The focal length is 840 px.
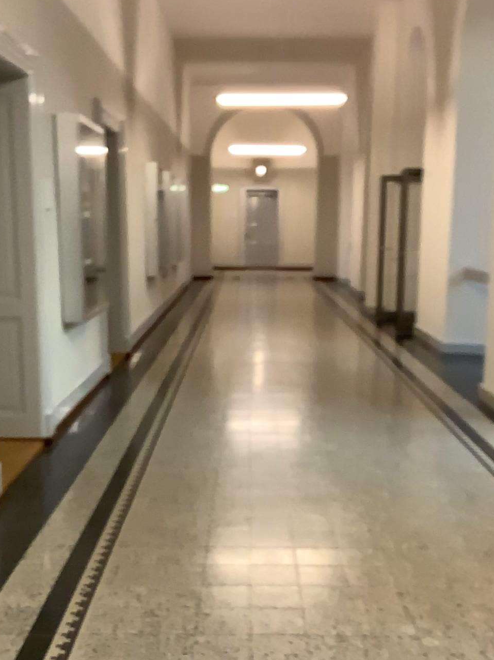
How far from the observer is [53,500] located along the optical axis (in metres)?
4.34

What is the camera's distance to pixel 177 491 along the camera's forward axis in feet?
14.7

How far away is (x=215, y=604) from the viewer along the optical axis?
320cm

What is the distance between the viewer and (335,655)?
2831 millimetres

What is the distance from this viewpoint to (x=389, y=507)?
4274mm

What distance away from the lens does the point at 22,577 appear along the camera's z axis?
339cm

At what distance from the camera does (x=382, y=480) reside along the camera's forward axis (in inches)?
185

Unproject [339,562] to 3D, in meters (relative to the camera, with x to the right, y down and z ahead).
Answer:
(0.40, 1.00, 3.60)

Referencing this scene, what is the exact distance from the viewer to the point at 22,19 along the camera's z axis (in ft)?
16.0

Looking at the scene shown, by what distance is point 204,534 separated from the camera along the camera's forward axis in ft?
12.8
